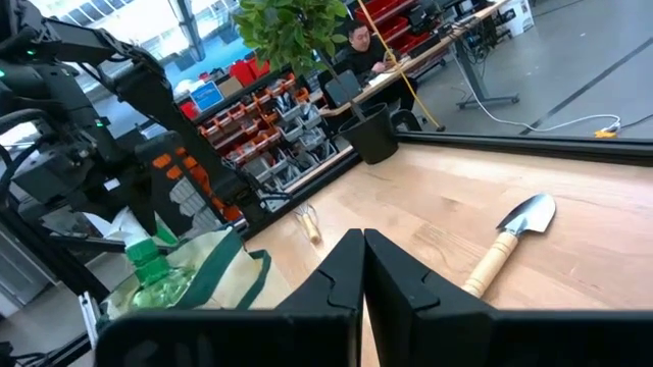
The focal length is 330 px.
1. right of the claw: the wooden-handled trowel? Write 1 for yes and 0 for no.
1
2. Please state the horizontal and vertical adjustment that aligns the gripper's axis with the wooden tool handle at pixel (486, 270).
right: 13.0 cm / down: 11.7 cm
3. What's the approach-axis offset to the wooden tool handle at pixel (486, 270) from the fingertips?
roughly 15.3 cm
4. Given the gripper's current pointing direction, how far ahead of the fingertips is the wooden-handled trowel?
roughly 20.1 cm
